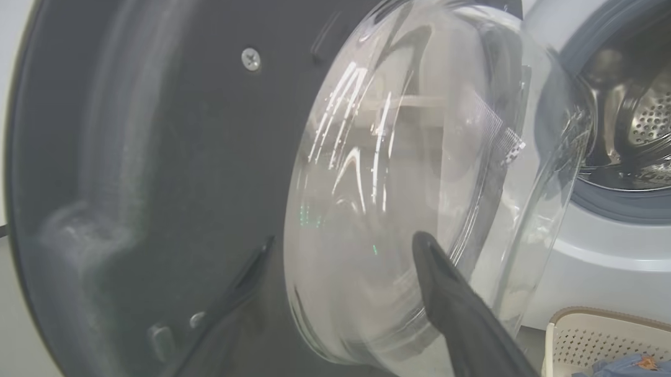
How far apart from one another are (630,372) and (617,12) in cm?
51.2

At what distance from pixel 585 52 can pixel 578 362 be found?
21.55 inches

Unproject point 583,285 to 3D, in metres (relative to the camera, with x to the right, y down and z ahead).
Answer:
(0.435, 0.170, 0.490)

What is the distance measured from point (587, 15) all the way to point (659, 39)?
0.09 metres

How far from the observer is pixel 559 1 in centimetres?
35.3

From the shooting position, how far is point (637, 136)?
397 mm

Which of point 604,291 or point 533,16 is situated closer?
point 533,16

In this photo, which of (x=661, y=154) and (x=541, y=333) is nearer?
(x=661, y=154)

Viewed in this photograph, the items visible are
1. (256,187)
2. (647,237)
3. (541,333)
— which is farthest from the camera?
(541,333)

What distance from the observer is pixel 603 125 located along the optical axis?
1.329 ft

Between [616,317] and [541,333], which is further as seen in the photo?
[541,333]

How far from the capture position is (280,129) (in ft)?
0.42

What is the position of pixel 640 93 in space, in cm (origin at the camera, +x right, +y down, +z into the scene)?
(40.0, -12.7, 37.1)

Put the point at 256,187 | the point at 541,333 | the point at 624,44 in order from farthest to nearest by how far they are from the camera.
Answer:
the point at 541,333 → the point at 624,44 → the point at 256,187

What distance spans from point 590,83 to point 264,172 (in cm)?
45.8

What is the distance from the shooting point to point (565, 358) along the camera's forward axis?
20.72 inches

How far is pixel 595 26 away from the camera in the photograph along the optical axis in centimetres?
34.8

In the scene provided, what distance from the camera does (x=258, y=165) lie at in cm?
12.5

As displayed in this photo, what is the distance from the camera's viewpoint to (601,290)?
48.0 cm

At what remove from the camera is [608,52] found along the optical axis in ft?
1.16

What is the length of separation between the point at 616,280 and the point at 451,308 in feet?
1.97

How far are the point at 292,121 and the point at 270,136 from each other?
13 millimetres

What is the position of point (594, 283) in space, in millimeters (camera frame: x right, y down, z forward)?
(446, 163, 480)
